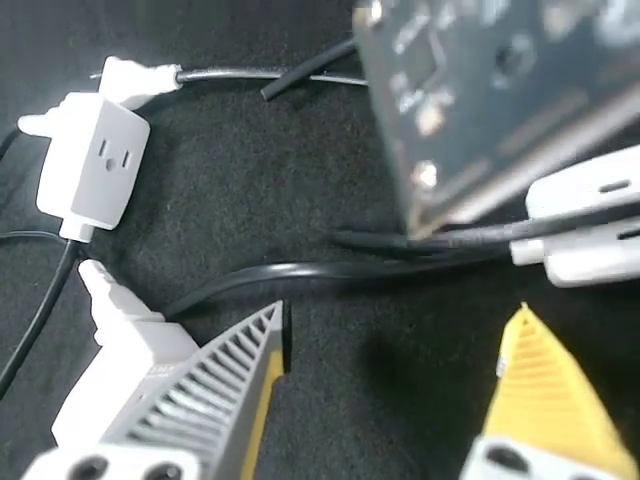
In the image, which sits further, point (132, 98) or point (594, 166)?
point (132, 98)

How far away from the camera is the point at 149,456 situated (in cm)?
7.2

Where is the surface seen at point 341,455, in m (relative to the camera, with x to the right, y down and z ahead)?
(0.007, 0.068, 0.145)

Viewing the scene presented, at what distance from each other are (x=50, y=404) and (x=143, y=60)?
0.162 m

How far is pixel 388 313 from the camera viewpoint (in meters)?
0.148

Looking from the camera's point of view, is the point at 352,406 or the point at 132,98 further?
the point at 132,98

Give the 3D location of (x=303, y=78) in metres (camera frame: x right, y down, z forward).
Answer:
(-0.006, -0.063, 0.175)

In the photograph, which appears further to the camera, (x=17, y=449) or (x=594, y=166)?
(x=17, y=449)

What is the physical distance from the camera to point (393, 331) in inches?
5.75

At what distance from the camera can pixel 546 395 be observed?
0.299 ft

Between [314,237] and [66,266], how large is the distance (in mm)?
106

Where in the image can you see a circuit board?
[500, 90]

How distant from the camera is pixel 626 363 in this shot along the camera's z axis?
0.396ft

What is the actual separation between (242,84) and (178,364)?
0.374 feet

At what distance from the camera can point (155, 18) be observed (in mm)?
217

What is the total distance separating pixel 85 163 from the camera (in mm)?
178

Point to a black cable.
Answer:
(301,273)

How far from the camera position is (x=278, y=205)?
172 mm

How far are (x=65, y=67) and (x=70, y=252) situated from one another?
0.111 metres
